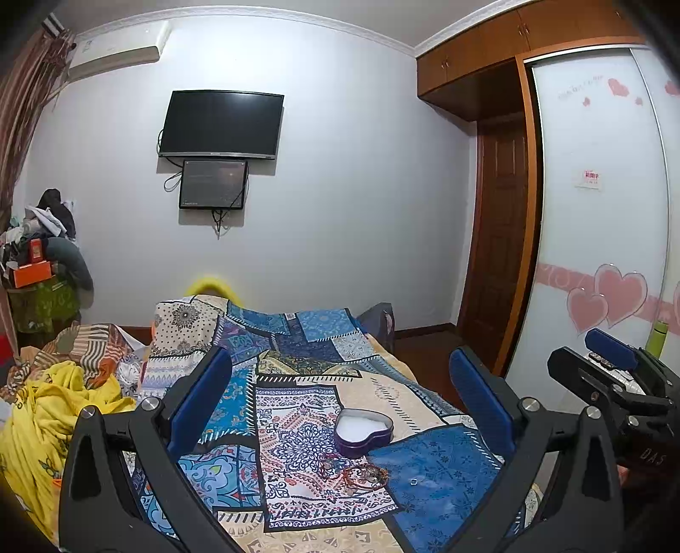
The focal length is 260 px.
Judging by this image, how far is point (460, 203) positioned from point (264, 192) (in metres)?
1.647

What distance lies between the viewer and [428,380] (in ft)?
5.184

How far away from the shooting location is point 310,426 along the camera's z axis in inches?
15.86

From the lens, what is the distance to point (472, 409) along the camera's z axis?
89 mm

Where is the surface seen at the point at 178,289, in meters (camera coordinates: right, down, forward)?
(-1.018, 0.097, 1.410)

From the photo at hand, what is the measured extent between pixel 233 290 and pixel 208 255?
276 millimetres

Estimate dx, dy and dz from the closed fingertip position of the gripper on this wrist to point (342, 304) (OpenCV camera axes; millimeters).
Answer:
(11, 179, 1734)

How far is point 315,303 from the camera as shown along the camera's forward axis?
1.785 m

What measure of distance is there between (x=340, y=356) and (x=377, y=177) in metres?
1.347

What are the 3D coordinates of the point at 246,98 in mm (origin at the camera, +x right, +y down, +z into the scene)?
(-566, -1058, 1240)

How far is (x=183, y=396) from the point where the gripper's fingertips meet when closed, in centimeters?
8.1

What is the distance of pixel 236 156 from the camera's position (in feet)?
4.359

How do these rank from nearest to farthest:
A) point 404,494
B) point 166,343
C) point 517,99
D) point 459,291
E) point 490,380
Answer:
point 490,380 < point 404,494 < point 166,343 < point 517,99 < point 459,291

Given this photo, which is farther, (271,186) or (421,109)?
(421,109)

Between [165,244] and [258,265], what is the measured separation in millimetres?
623

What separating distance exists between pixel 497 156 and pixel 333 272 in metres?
1.688

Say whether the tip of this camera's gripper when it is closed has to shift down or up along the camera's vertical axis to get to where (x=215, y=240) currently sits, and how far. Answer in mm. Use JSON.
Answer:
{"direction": "up", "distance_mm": 237}

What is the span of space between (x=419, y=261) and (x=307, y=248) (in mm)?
933

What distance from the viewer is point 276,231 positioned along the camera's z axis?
5.182 feet

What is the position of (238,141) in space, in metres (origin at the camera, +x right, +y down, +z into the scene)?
(-0.594, -0.774, 1.297)

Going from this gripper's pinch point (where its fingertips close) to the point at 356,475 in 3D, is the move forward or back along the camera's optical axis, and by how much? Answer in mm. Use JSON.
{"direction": "forward", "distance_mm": 168}

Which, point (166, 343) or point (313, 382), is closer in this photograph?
point (313, 382)

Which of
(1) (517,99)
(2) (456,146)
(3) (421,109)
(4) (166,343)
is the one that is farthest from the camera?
(2) (456,146)

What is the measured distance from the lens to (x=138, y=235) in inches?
48.78

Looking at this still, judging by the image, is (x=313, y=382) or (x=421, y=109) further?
(x=421, y=109)

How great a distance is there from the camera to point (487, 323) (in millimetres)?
1943

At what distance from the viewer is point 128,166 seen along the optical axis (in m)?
1.110
